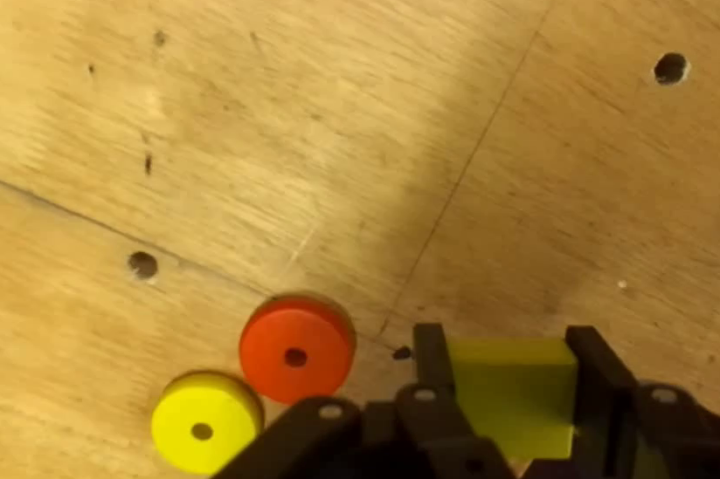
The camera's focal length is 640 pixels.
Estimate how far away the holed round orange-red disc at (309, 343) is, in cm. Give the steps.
Real size ~ 3.7 cm
Edge pixels: (240, 361), (355, 332)
Size in the image = sqrt((355 - 240)**2 + (361 - 332)**2) = 119 px
Distance = focal length * real size / size in the image = 640 * 3.7 / 119 = 19.9 cm
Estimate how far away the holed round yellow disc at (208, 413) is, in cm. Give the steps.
Real size ~ 3.7 cm
Edge pixels: (161, 456), (244, 382)
Size in the image = sqrt((244 - 161)**2 + (456 - 382)**2) = 111 px
Distance = focal length * real size / size in the image = 640 * 3.7 / 111 = 21.3 cm
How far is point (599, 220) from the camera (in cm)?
19.4
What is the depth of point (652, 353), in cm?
21.1
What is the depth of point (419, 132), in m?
0.184
